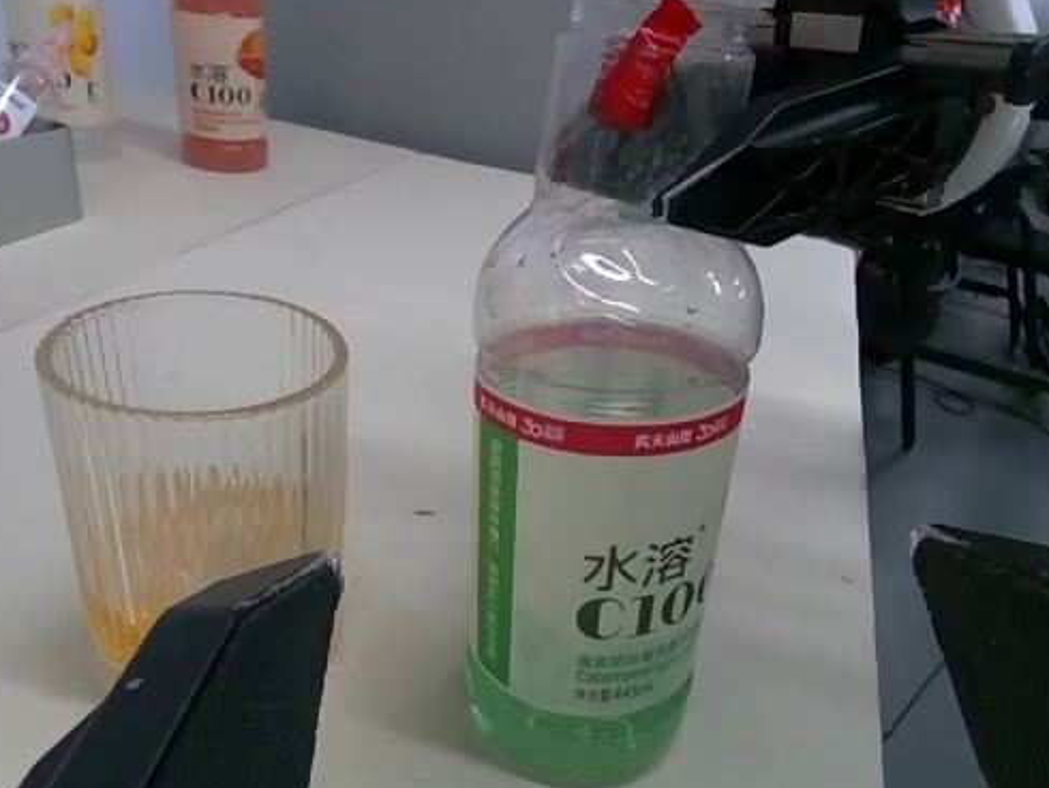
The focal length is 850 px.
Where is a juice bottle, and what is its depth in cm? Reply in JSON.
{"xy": [219, 39], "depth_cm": 58.8}
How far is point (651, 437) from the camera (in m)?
0.174
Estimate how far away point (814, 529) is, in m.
0.335
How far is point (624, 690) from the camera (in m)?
0.206
